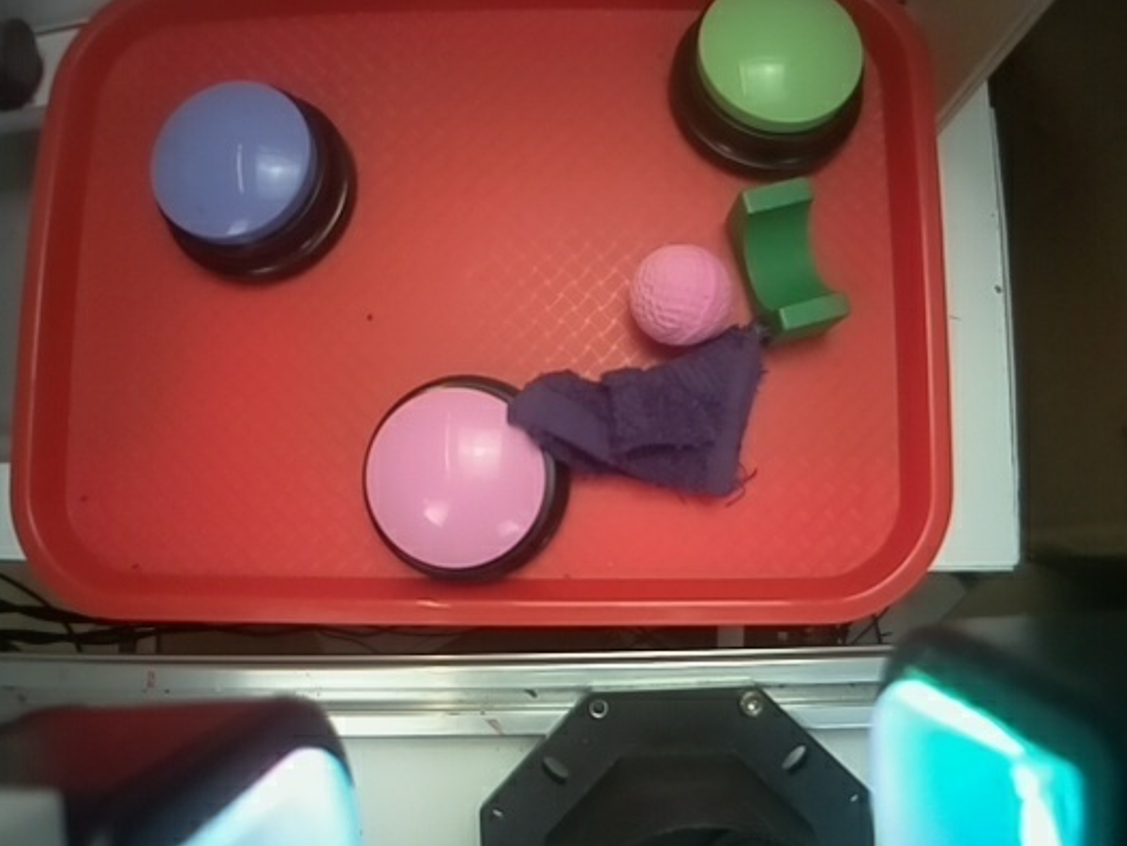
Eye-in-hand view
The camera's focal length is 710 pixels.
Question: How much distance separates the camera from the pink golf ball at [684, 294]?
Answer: 27.8 centimeters.

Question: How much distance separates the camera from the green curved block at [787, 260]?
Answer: 30.4 centimeters.

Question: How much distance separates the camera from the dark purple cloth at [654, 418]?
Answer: 28.0 centimeters.

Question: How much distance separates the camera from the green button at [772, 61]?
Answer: 29.0 centimeters.

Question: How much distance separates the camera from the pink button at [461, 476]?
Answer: 28.2 centimeters.

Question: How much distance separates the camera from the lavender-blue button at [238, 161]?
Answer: 28.7 centimeters.

